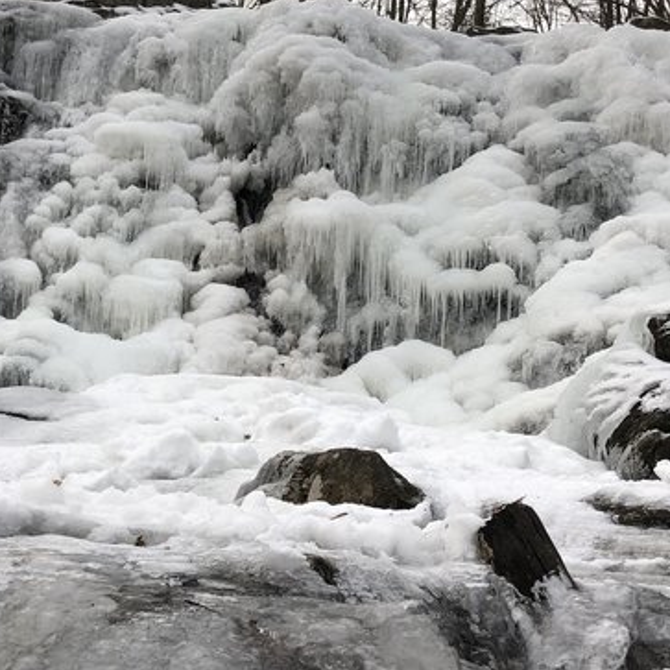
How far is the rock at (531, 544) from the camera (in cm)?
285.4
